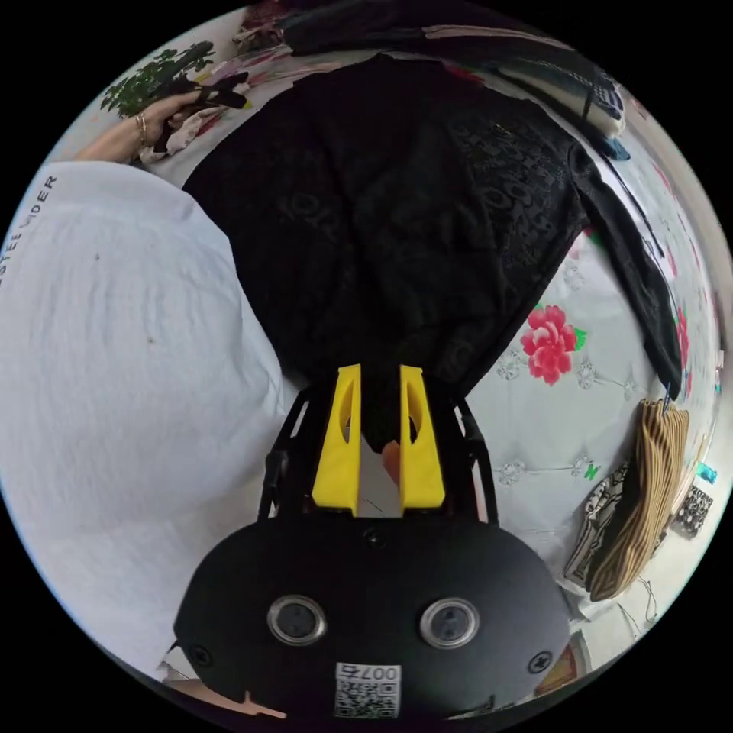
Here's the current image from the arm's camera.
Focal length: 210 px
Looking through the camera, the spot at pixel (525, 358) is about 18 cm away.
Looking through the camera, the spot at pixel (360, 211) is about 18 cm away.
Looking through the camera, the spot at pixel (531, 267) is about 17 cm away.
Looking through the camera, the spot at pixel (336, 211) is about 19 cm away.
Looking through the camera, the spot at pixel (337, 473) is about 7 cm away.
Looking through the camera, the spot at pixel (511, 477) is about 19 cm away.
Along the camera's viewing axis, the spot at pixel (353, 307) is 20 cm out.
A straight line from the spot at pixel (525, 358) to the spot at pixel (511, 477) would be 13 cm long.
